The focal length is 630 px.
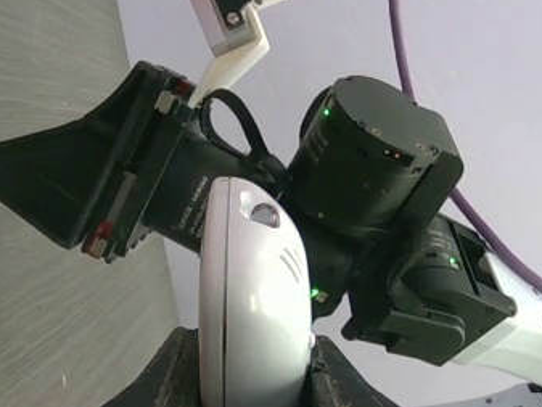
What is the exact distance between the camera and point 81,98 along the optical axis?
562 mm

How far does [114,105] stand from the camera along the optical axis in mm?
305

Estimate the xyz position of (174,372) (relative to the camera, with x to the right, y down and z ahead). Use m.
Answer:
(-0.018, 0.031, 0.113)

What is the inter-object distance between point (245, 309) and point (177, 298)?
0.703m

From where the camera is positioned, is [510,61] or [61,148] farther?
[510,61]

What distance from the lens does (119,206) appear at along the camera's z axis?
0.310 metres

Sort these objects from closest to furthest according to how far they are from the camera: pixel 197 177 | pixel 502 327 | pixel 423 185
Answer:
pixel 423 185, pixel 197 177, pixel 502 327

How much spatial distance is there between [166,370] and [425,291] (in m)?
0.230

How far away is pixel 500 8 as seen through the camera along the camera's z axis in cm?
76.7

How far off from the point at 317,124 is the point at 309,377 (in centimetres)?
18.2

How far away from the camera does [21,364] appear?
0.366 m

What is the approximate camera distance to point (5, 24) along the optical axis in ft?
1.419

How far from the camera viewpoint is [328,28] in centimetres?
77.2

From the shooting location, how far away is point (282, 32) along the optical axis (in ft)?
2.538

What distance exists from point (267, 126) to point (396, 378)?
0.362 metres

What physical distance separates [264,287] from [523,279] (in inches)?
12.72

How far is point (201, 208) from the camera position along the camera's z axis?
0.315 metres

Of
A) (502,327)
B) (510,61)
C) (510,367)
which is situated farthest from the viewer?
(510,61)

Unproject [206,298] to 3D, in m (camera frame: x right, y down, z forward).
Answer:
(-0.011, 0.016, 0.103)

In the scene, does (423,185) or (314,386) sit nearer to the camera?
(314,386)

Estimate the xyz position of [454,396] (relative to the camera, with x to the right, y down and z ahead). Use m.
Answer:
(0.240, 0.252, 0.805)

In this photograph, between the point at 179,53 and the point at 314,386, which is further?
the point at 179,53

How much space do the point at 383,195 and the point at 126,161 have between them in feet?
0.405
